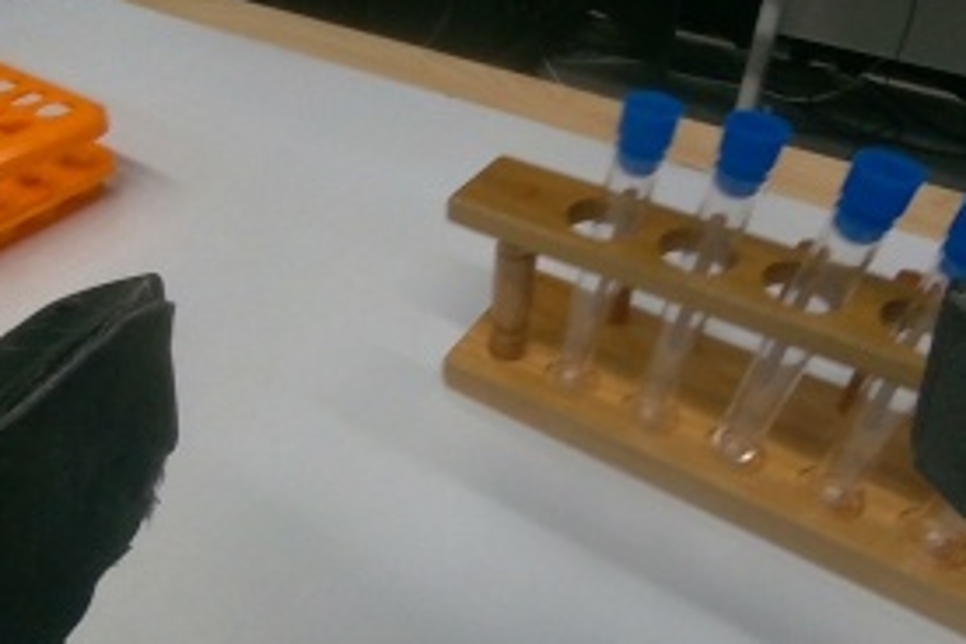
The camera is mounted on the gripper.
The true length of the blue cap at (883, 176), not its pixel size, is 1in.
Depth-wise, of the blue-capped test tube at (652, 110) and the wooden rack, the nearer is the blue-capped test tube.
